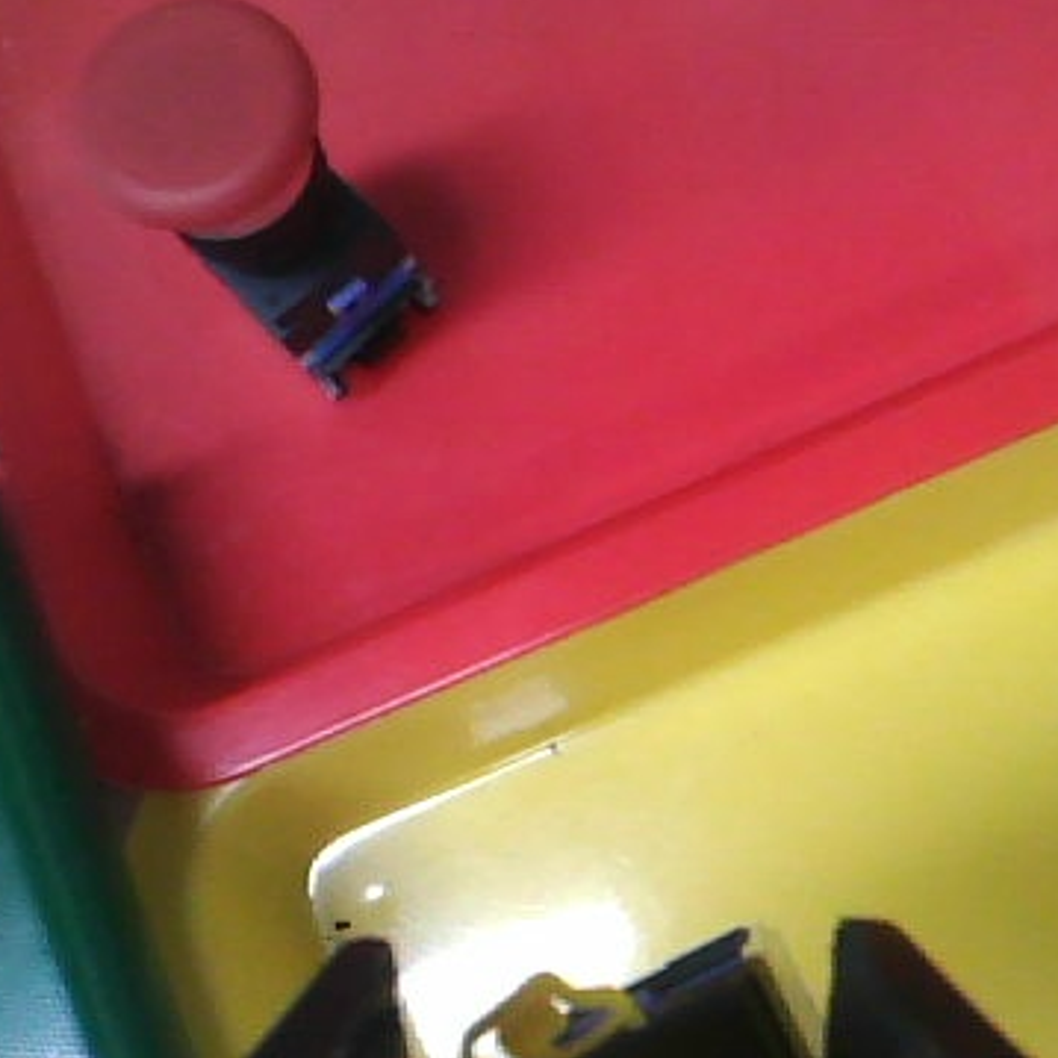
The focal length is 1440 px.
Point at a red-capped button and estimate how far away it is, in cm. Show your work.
Position in the image: (198, 95)
Edge pixels: (81, 117), (316, 117)
Size in pixels = 316 - 81 = 235 px
Real size: about 3.4 cm
Distance from the camera = focal length * real size / size in pixels = 1440 * 3.4 / 235 = 20.8 cm
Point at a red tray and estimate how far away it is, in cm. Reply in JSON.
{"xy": [776, 249], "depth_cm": 27.3}
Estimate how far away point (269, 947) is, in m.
0.242
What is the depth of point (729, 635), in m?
0.250
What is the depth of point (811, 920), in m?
0.250
